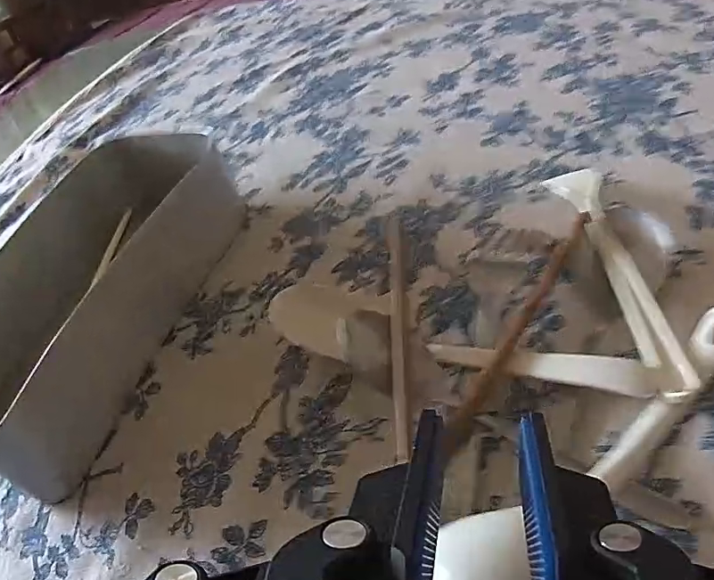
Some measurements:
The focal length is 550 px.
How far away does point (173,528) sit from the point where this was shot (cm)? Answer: About 19.6cm.
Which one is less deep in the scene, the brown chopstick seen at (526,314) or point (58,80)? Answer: The brown chopstick seen at (526,314).
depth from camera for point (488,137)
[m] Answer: About 0.320m.
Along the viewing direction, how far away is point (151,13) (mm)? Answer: About 1502mm.
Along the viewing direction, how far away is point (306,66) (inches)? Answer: About 18.6in.
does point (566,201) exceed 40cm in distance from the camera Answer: No.
